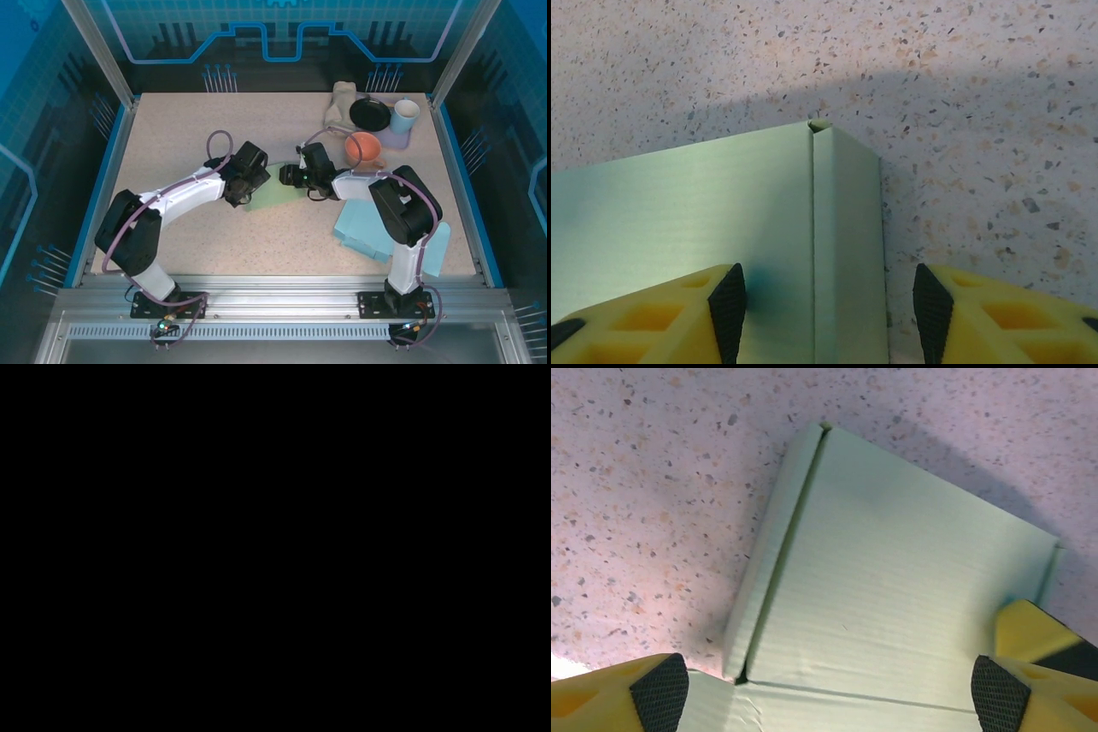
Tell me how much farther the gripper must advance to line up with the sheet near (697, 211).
0.020 metres
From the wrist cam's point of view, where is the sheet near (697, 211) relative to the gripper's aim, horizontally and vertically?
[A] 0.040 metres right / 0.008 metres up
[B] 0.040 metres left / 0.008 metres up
[B] 0.040 metres left / 0.008 metres up
